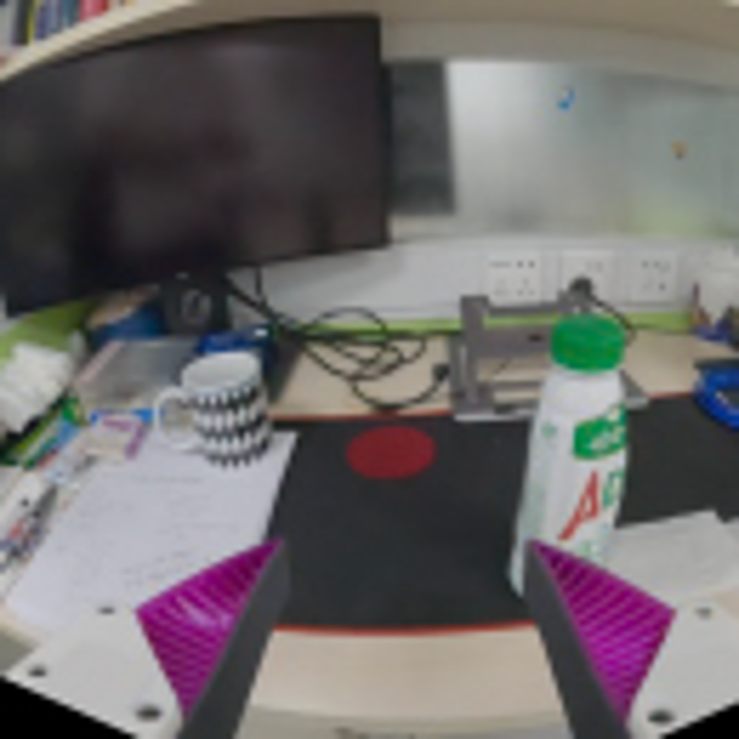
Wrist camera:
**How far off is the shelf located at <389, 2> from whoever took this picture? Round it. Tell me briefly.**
I'd say 47 cm.

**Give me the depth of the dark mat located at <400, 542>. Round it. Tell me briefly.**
It's 39 cm away.

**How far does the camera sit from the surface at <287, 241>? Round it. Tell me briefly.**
Roughly 63 cm from the viewpoint.

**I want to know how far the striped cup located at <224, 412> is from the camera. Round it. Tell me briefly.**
The depth is 44 cm.

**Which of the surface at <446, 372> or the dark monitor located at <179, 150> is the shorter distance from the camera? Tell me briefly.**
That would be the dark monitor located at <179, 150>.

